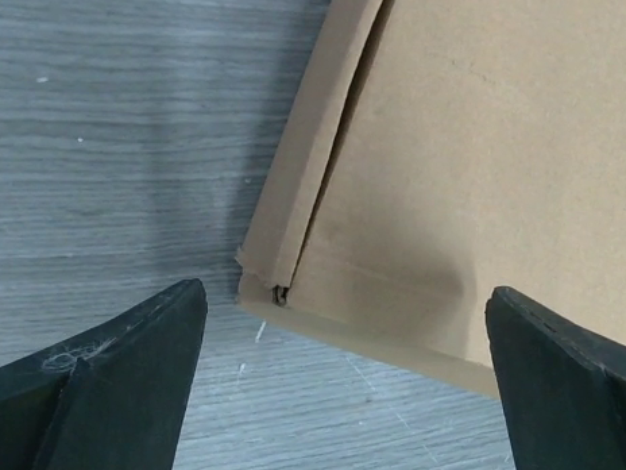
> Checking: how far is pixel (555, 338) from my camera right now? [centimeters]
10.0 cm
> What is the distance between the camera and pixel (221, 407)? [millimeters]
207 mm
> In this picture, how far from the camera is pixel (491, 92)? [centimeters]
14.8 cm
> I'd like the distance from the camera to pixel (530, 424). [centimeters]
11.2 cm
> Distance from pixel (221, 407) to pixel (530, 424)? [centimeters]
12.8 cm
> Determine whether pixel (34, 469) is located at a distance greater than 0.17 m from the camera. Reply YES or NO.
NO
